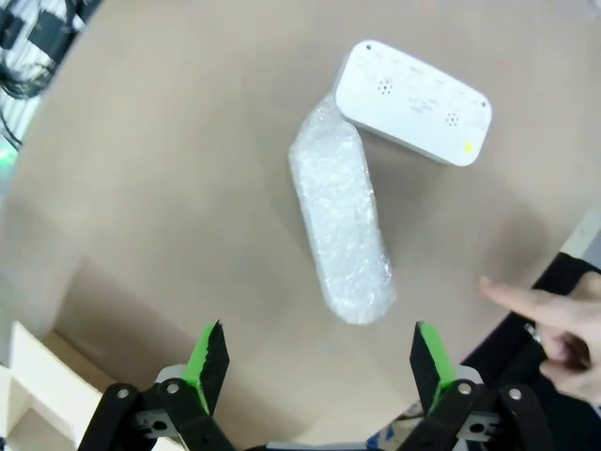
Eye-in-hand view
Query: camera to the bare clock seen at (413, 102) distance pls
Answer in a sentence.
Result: The bare clock seen at (413, 102) sits 25.3 centimeters from the camera.
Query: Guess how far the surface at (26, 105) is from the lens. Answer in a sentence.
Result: In this image, the depth of the surface at (26, 105) is roughly 41.4 centimeters.
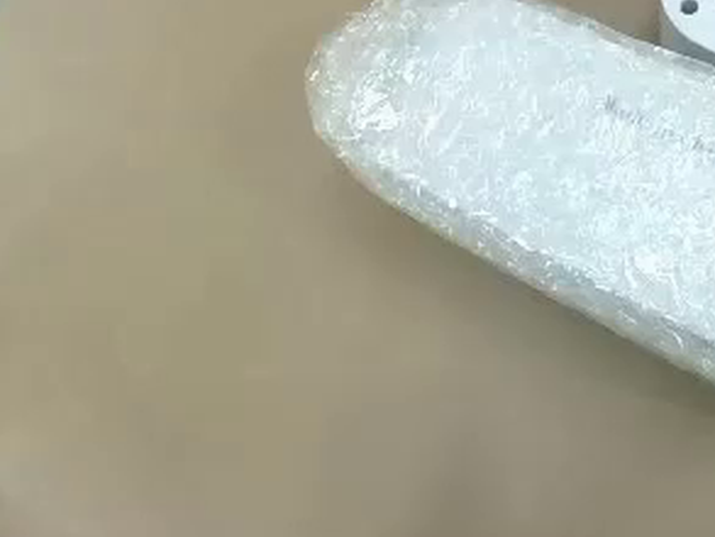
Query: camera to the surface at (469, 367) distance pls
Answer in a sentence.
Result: The surface at (469, 367) sits 25.2 centimeters from the camera.
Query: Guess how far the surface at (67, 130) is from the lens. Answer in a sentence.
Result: In this image, the depth of the surface at (67, 130) is roughly 32.1 centimeters.
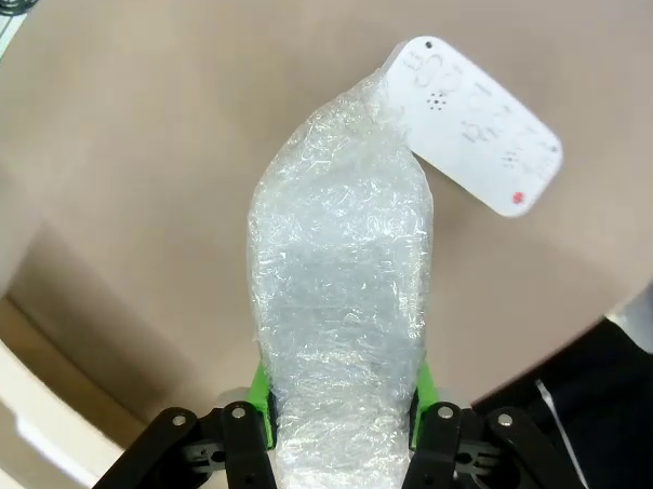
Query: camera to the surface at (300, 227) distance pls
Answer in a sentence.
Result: The surface at (300, 227) sits 10.9 centimeters from the camera.
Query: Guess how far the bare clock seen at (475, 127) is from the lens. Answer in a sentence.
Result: In this image, the depth of the bare clock seen at (475, 127) is roughly 23.1 centimeters.
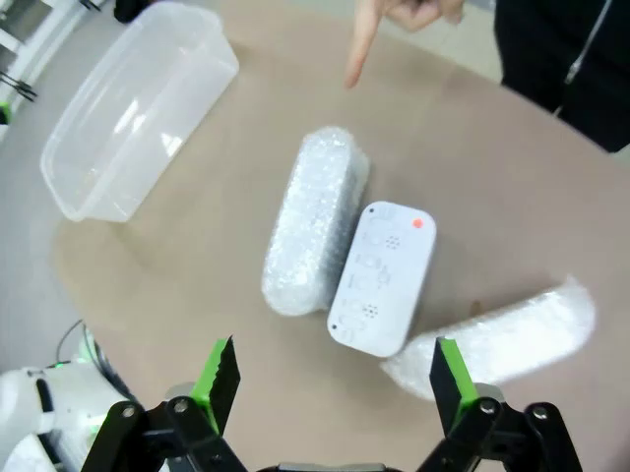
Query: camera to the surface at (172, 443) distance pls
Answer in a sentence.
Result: The surface at (172, 443) sits 9.7 centimeters from the camera.
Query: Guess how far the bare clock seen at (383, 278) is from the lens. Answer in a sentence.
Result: In this image, the depth of the bare clock seen at (383, 278) is roughly 30.8 centimeters.
